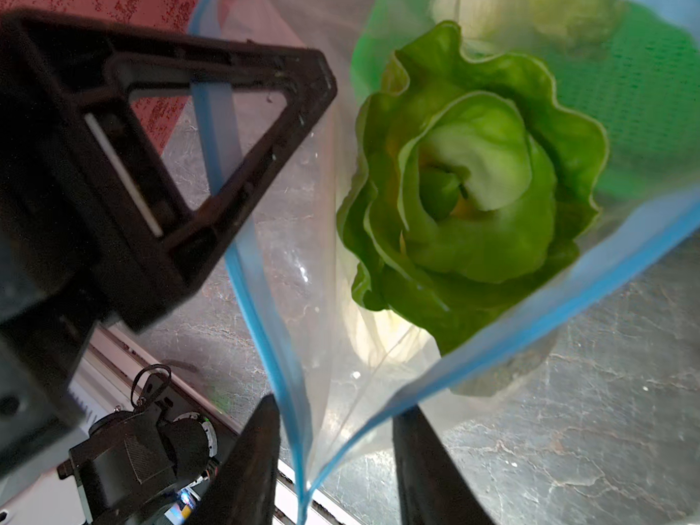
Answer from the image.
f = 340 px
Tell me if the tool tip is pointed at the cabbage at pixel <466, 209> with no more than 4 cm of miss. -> nope
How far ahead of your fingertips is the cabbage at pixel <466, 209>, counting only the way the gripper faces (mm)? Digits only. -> 67
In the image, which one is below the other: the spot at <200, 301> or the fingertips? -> the fingertips
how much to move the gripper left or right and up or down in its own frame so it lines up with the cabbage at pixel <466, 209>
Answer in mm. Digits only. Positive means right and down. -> (56, -28)
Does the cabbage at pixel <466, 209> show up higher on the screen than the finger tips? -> yep
